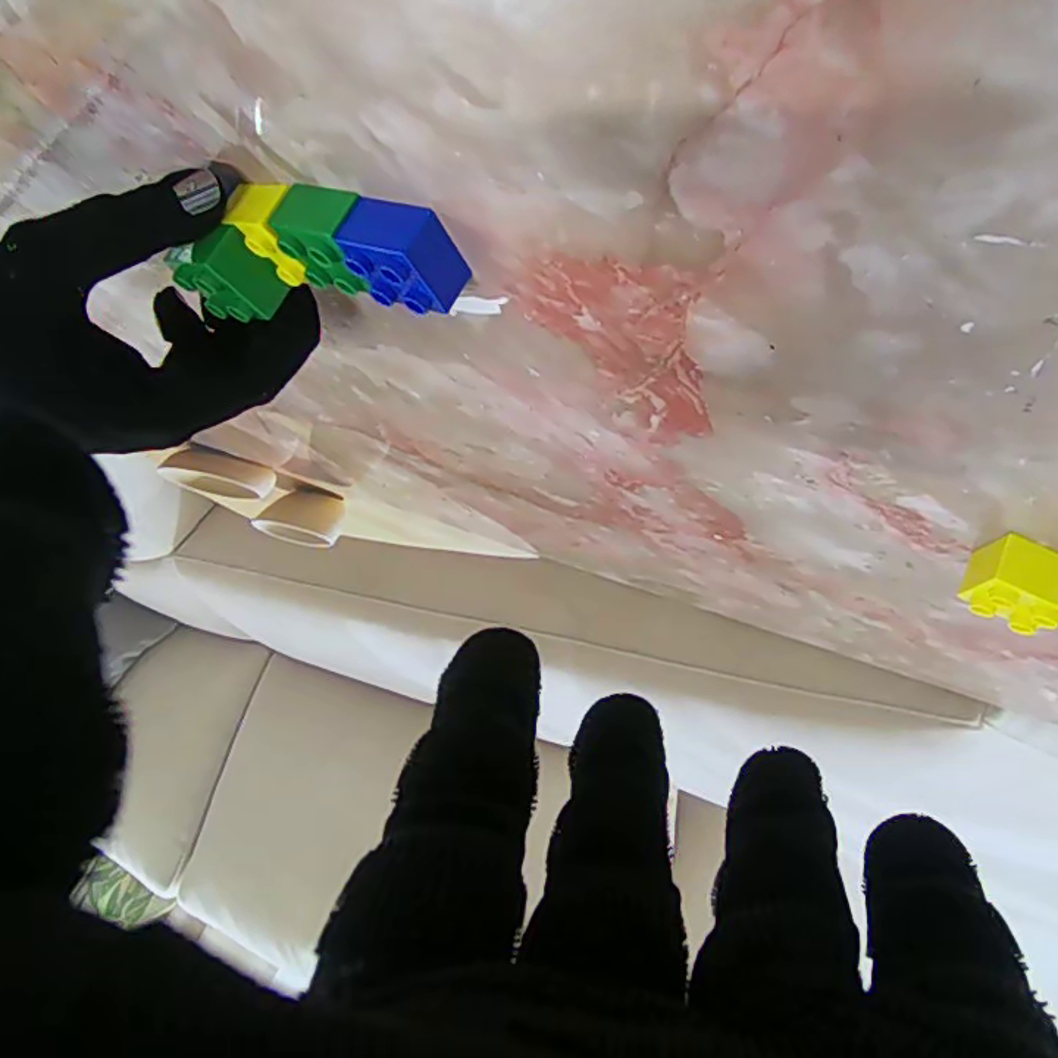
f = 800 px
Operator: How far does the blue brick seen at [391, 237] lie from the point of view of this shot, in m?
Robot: About 0.256 m.
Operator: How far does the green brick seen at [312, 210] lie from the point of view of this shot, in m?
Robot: About 0.271 m.
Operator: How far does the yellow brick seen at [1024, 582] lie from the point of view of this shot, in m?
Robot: About 0.280 m.
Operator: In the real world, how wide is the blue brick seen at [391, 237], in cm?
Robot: Close to 3.1 cm.
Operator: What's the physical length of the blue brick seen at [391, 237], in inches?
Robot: About 1.8 in, I think.
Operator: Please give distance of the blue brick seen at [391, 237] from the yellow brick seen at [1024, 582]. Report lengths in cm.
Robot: About 24.4 cm apart.
